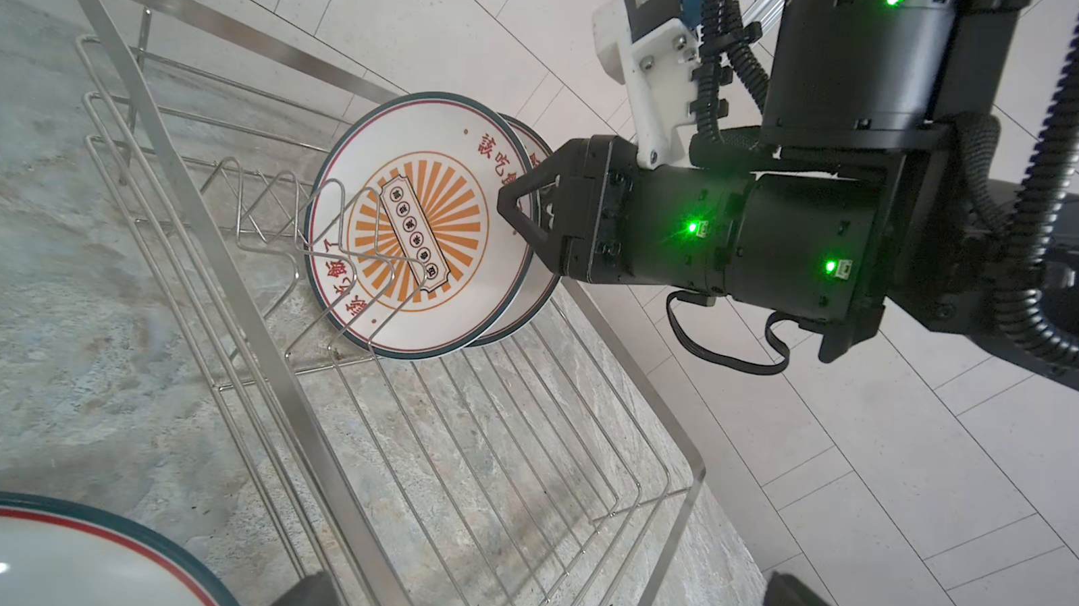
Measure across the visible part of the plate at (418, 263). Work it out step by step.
True size ≈ 18.1 cm
Opposite edges: (415, 93), (421, 357)
Size in the image = √((421 − 415)² + (357 − 93)²) = 264 px
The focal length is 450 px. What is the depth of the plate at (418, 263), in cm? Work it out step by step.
Depth = focal length × true size ÷ size in the image = 450 × 18.1 ÷ 264 = 30.9 cm
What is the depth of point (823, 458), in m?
0.66
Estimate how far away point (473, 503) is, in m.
0.34
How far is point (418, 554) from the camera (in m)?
0.29
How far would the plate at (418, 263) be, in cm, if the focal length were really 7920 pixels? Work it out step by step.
Depth = focal length × true size ÷ size in the image = 7920 × 18.1 ÷ 264 = 543.0 cm
